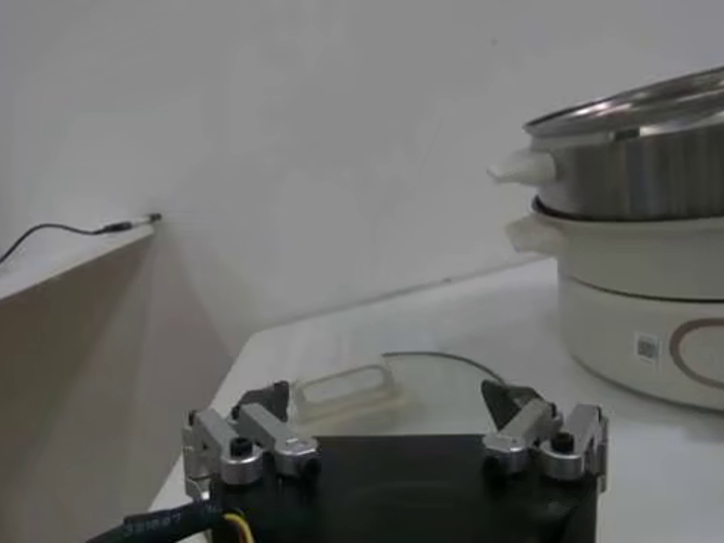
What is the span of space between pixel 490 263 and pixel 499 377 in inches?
13.08

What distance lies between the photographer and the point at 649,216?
315 millimetres

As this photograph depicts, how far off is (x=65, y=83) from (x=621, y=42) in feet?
2.62

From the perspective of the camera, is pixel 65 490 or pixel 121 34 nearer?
pixel 121 34

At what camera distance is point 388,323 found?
0.67m

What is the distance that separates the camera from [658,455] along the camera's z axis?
317mm

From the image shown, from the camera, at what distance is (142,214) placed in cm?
76.0

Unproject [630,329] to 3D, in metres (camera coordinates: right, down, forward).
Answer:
(0.196, 0.042, 0.354)

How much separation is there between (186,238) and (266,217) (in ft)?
0.44

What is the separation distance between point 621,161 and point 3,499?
3.793 feet

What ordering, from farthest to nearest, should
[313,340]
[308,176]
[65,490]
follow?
[65,490]
[308,176]
[313,340]

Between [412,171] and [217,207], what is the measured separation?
0.997 ft

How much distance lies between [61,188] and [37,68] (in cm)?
17.4

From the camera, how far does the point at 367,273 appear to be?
77.5 centimetres

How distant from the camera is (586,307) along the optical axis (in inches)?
15.54

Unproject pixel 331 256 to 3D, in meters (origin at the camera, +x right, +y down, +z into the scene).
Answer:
(-0.049, -0.024, 0.770)

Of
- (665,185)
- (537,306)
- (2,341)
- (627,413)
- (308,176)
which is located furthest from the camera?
(2,341)

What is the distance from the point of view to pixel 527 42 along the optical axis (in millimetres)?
680

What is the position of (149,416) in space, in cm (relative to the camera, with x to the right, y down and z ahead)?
(-37.8, 25.8, 85.4)

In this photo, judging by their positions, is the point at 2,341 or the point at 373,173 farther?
the point at 2,341

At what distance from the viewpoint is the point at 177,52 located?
0.70 meters

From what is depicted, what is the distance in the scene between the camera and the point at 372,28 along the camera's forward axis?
68.2 centimetres
